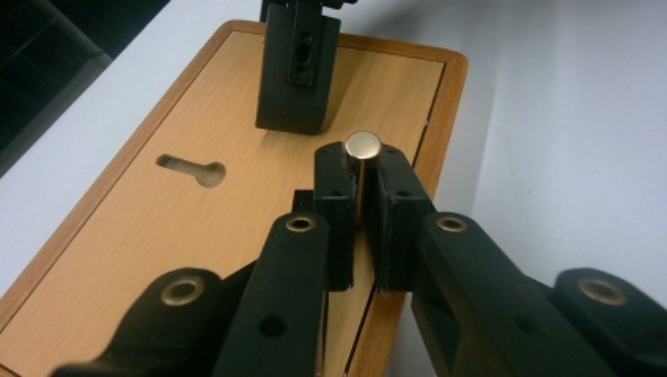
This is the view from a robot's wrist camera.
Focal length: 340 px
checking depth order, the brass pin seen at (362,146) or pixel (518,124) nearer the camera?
brass pin seen at (362,146)

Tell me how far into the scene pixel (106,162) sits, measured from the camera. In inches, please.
10.7

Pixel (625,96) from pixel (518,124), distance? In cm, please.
3.6

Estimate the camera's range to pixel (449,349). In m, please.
0.068

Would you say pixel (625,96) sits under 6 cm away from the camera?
No.

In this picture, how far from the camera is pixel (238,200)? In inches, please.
4.9

